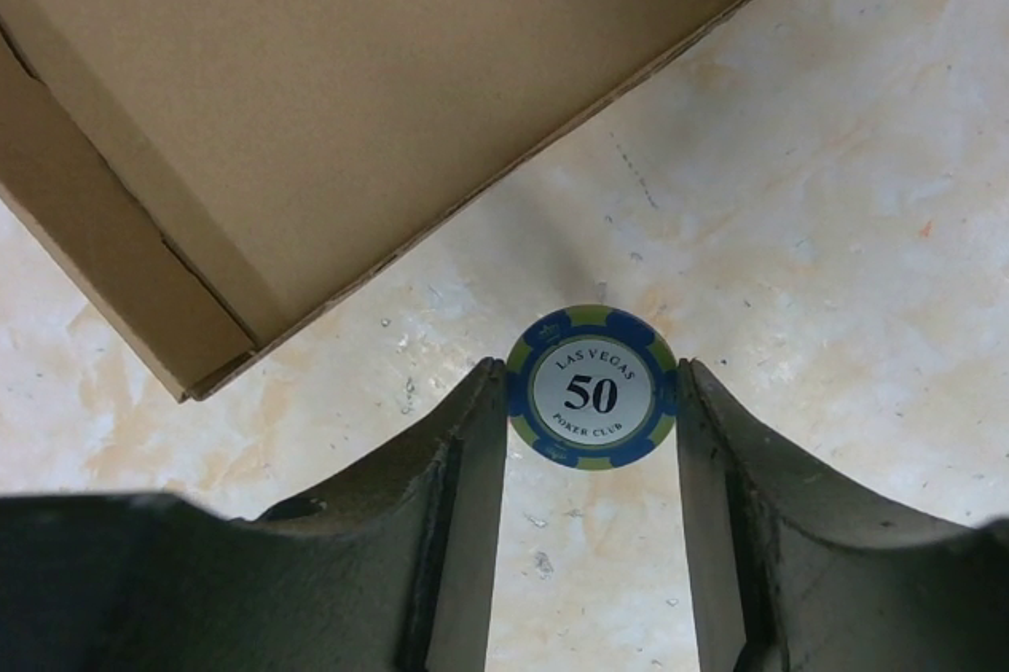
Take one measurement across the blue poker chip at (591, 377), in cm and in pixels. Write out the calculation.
Physical size ≈ 3.7 cm
Edges: (591, 306), (591, 468)
Apparent size = 468 - 306 = 162 px
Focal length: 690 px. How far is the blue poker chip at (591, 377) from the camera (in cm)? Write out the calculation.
Depth = focal length · physical size / apparent size = 690 · 3.7 / 162 = 15.8 cm
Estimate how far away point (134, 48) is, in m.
0.173
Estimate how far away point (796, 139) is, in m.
0.164
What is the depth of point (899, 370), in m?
0.176
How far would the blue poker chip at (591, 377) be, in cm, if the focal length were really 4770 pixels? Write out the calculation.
Depth = focal length · physical size / apparent size = 4770 · 3.7 / 162 = 108.9 cm
